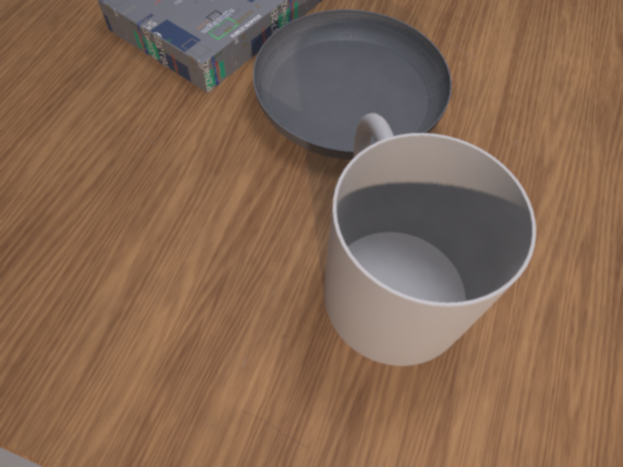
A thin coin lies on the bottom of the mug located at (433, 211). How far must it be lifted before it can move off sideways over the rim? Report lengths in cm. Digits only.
9.3
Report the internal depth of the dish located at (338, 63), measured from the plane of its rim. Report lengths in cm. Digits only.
2.0
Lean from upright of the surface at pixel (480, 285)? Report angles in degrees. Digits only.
1
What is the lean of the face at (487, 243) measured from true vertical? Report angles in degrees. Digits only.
0
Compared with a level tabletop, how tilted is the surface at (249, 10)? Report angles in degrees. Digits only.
0
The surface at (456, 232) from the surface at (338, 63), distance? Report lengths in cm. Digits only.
17.8
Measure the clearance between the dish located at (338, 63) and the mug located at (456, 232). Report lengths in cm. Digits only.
1.2
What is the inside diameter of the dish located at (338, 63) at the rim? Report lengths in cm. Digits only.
14.0
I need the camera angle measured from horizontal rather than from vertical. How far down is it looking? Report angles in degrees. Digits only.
61
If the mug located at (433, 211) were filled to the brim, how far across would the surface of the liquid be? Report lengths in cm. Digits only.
8.5
